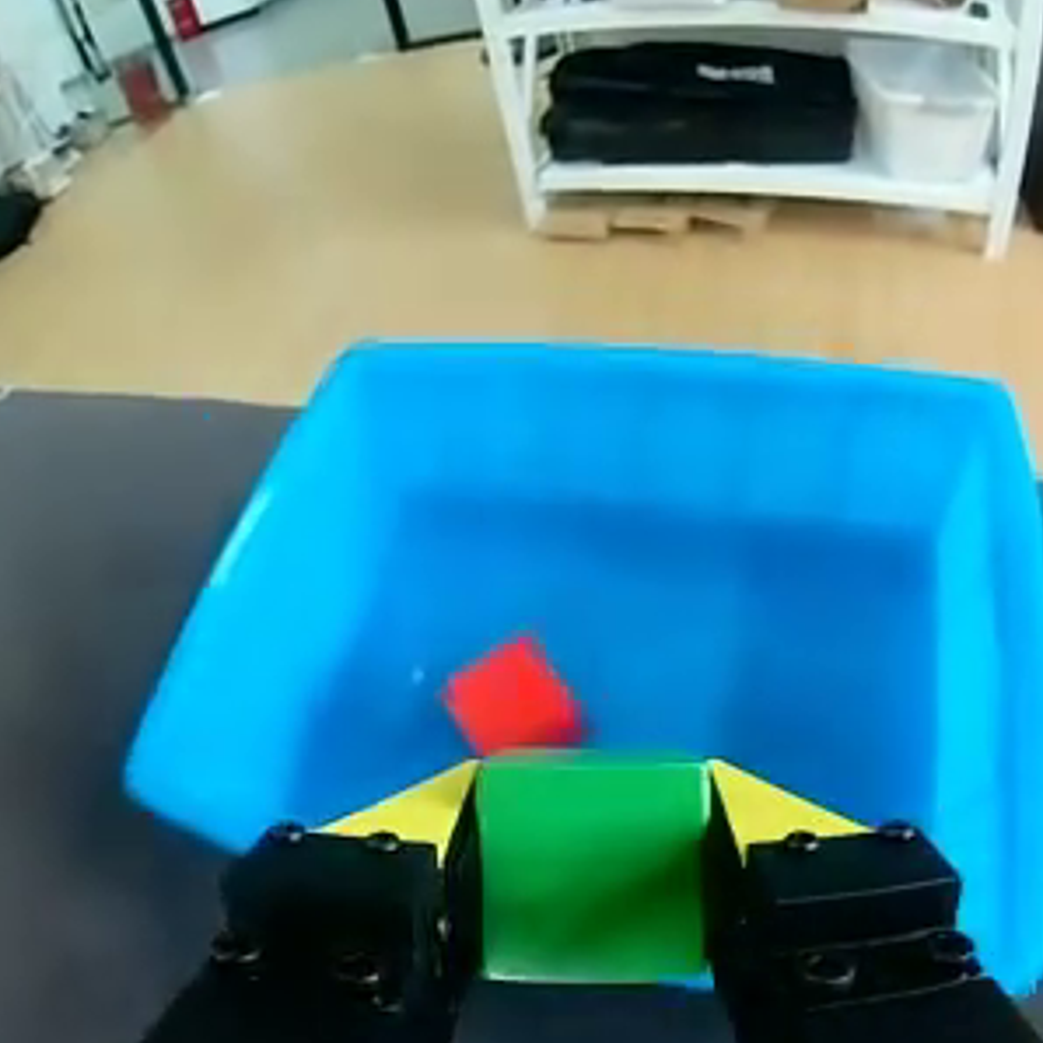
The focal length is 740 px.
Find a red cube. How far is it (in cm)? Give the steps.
Position in the image: (505, 698)
Edge pixels: (468, 736), (561, 681)
Apparent span = sqrt((561 - 468)**2 + (736 - 681)**2) = 108 px
Real span ~ 3.1 cm
Depth = focal length * real span / apparent span = 740 * 3.1 / 108 = 21.2 cm
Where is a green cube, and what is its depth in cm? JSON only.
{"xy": [593, 838], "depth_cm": 9.4}
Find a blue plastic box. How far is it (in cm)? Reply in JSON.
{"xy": [771, 558], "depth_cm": 25.9}
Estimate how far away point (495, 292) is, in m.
1.584
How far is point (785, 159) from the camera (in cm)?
150.1
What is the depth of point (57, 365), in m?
1.714
